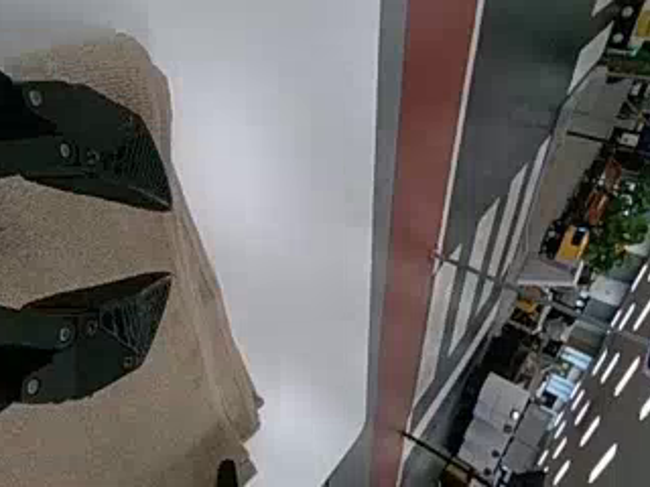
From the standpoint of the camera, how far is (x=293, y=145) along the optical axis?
374 millimetres

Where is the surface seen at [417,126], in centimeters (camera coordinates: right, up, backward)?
(52.0, 66.0, -248.2)

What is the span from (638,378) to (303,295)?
8789 millimetres

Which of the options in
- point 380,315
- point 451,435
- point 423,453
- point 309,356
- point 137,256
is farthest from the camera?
point 451,435

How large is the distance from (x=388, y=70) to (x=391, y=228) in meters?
0.991

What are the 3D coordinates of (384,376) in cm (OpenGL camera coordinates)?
(51.7, -115.2, -381.5)

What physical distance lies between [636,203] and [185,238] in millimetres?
11652

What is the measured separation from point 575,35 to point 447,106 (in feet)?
11.525

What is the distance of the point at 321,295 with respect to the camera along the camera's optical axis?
20.12 inches

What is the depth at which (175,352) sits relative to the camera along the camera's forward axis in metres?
0.343

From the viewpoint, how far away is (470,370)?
25.107ft

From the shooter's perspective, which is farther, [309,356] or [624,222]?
[624,222]

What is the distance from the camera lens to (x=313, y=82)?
364 mm

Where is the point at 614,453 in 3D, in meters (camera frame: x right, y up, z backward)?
(4.269, -3.104, -6.475)

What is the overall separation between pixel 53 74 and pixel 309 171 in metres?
0.226

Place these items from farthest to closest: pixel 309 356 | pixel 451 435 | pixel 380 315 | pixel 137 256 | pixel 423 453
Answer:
pixel 451 435 > pixel 423 453 > pixel 380 315 > pixel 309 356 > pixel 137 256

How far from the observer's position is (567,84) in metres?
5.650

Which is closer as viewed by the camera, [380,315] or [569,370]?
[380,315]

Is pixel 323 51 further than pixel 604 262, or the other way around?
pixel 604 262

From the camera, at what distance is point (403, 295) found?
11.043 ft

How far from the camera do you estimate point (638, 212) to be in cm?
954.3

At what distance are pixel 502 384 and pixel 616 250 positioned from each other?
12.795 ft

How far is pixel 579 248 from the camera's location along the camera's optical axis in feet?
25.864
